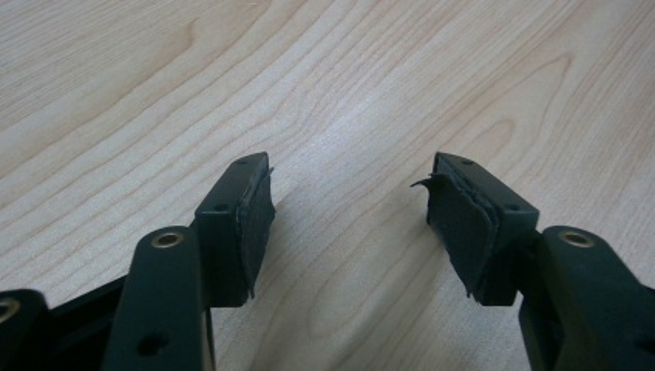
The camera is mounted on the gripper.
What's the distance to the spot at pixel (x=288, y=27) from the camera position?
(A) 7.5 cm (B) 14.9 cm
B
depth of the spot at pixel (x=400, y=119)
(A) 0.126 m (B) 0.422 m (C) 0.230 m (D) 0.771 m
A
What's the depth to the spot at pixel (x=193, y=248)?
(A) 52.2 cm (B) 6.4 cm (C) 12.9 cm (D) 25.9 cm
B
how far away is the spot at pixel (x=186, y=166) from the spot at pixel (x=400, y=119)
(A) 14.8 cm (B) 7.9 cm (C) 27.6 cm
B
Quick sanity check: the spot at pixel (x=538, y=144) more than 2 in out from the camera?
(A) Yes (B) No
A
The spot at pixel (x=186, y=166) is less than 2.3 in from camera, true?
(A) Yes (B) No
B
